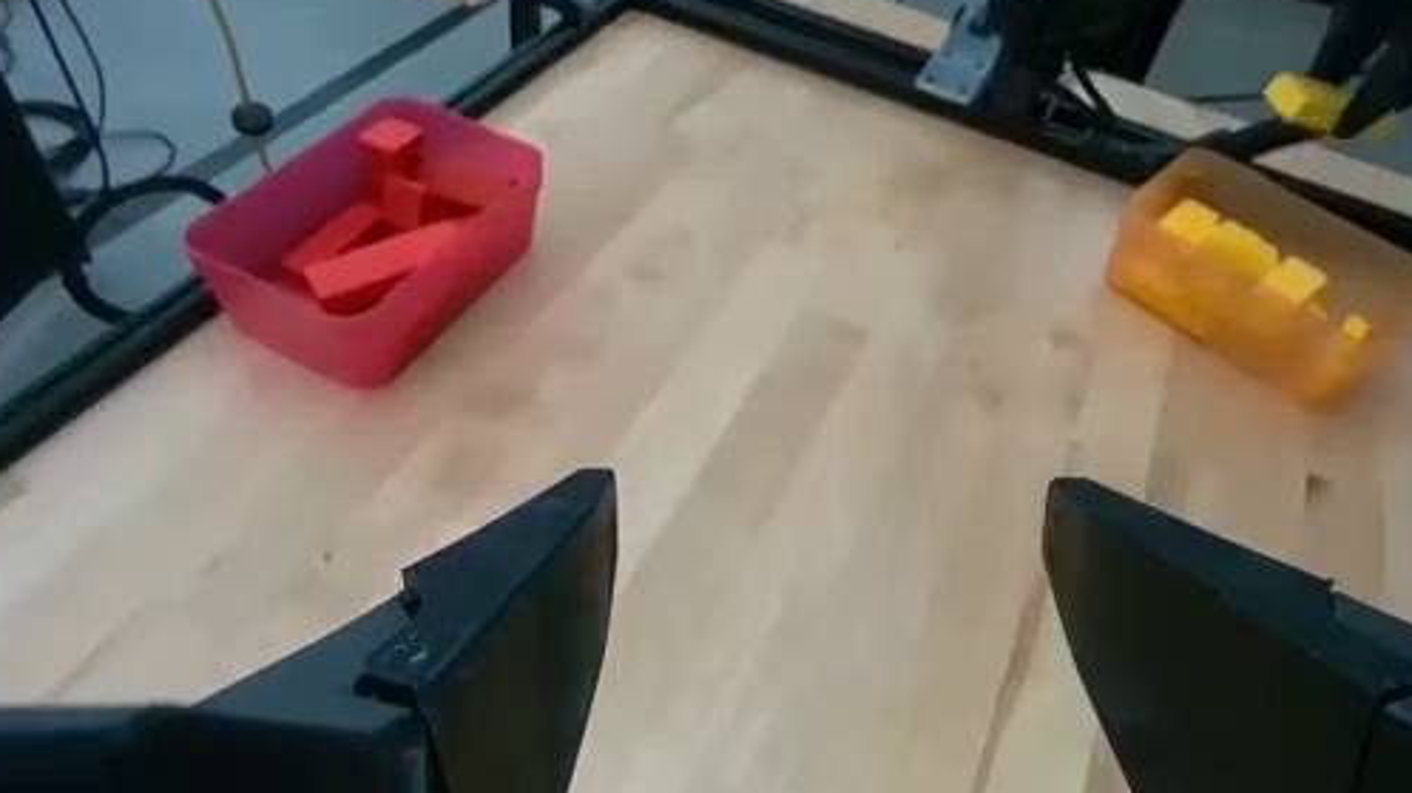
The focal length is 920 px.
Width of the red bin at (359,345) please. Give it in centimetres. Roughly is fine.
19 centimetres.

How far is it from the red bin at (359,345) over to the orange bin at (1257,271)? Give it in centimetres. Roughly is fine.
56 centimetres.

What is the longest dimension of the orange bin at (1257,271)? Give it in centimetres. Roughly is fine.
19 centimetres.

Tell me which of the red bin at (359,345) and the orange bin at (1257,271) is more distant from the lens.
The orange bin.

